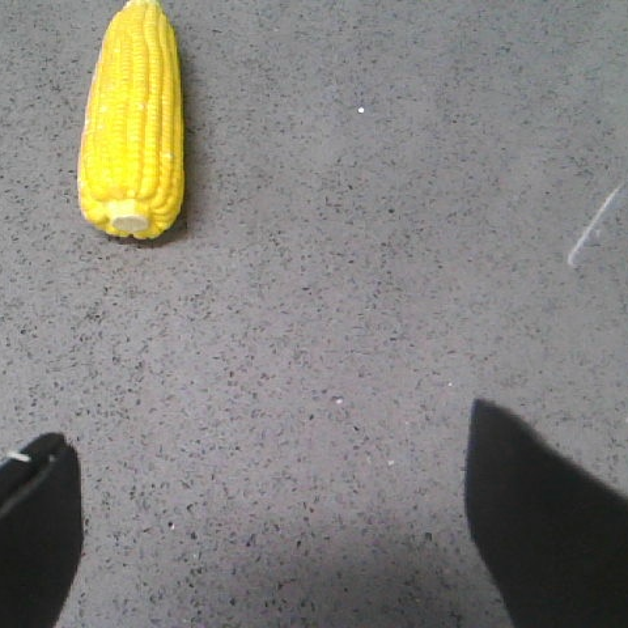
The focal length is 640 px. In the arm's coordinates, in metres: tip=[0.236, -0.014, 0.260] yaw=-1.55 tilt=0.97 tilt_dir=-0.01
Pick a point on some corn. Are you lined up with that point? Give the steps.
Corn: at (132, 121)
Where the gripper would land if it went straight down: (263, 620)
Error right in the picture: about -0.064 m
Error up in the picture: about 0.213 m
Picture right, in the arm's axes = (cos(yaw), sin(yaw)) = (cos(-1.55), sin(-1.55)) = (0.021, -1.000)
Picture up, in the arm's axes = (-sin(yaw), cos(yaw)) = (1.000, 0.021)
Move = error right * picture right + error up * picture up = -0.064 * (0.021, -1.000) + 0.213 * (1.000, 0.021) = (0.212, 0.068) m
Goal = tip + move = (0.236, -0.014) + (0.212, 0.068) = (0.448, 0.054) m
Distance to move = sqrt(0.212^2 + 0.068^2) = 0.223 m
Lined up (within 0.02 m)? 0.223 >= 0.02, so no
